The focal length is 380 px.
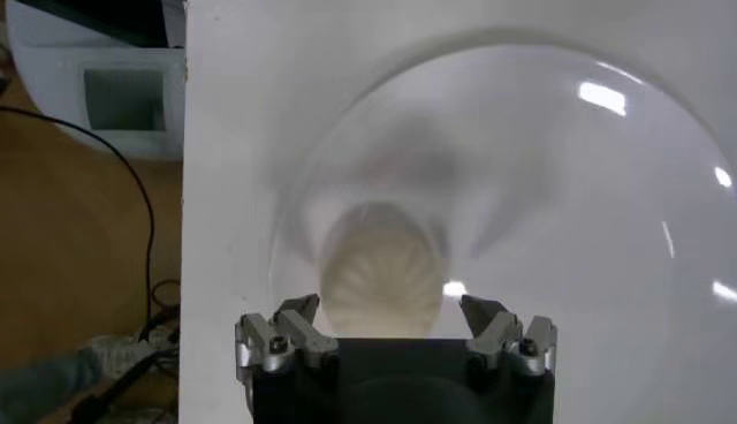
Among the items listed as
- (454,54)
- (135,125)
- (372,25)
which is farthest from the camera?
(135,125)

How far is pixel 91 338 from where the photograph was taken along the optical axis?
105.3cm

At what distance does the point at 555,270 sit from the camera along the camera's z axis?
26.5 centimetres

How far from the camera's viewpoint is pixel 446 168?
26.2cm

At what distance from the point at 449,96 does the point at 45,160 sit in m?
1.235

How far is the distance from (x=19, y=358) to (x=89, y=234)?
0.413 metres

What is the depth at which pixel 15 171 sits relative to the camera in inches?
40.72

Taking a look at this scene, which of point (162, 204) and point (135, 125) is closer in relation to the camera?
point (135, 125)

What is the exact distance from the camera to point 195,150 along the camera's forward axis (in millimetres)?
272

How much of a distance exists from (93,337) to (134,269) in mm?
230

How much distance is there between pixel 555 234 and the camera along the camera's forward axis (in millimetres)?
263

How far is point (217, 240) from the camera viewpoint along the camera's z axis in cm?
27.4

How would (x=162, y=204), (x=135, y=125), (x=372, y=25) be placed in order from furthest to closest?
(x=162, y=204) → (x=135, y=125) → (x=372, y=25)

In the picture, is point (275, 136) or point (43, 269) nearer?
point (275, 136)

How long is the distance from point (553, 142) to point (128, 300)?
1164 millimetres

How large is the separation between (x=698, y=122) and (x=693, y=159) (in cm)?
2.3

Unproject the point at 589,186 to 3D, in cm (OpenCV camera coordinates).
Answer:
(15.0, -1.9, 25.9)

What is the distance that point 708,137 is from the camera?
23.6 cm

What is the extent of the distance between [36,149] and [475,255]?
127.4 cm

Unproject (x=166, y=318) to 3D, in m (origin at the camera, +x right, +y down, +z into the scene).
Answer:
(-0.448, 0.227, 0.813)

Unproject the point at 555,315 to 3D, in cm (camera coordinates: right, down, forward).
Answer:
(13.0, 7.2, 26.7)

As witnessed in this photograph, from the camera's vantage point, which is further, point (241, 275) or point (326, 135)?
point (241, 275)

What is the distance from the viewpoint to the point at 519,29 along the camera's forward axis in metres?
0.261
